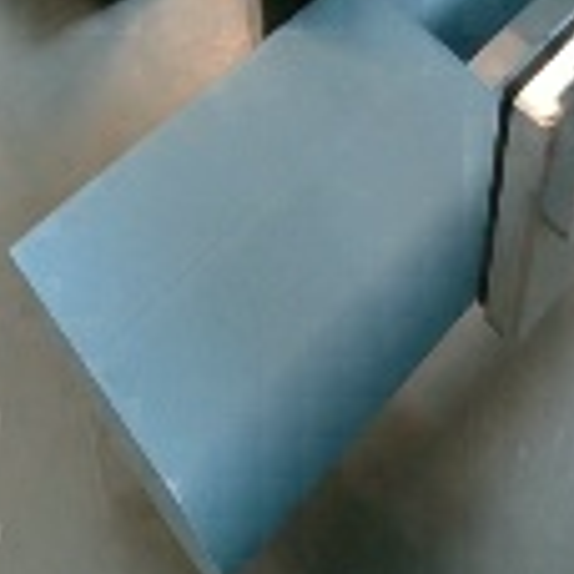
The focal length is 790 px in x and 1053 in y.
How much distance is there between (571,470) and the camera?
0.17 m

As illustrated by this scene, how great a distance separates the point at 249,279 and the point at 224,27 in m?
0.13

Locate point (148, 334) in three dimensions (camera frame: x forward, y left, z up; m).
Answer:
(0.125, 0.021, -0.006)

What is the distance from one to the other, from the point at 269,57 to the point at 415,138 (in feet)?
0.10

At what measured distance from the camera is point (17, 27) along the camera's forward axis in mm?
246

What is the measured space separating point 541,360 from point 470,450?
2.7cm

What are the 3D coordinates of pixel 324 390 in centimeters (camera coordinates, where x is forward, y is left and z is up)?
(12.4, -0.6, -1.2)

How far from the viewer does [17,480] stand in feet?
0.57

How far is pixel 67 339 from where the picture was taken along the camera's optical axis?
12.8 cm

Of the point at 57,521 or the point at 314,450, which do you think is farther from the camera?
the point at 57,521

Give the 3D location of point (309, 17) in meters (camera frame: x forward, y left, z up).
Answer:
(0.158, -0.005, 0.040)

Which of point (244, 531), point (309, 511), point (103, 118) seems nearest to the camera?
point (244, 531)

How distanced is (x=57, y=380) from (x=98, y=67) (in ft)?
0.27

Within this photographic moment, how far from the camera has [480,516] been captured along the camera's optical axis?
164 millimetres

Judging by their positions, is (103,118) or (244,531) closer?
(244,531)

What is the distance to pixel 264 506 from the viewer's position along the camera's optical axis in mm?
121

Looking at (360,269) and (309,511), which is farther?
(309,511)

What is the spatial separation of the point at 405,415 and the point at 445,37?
63mm

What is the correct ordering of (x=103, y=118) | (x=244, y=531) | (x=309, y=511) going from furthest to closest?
(x=103, y=118)
(x=309, y=511)
(x=244, y=531)

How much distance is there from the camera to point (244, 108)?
5.75 inches

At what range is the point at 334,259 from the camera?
0.13 meters

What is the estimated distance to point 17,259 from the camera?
0.13 metres

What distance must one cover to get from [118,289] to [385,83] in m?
0.06
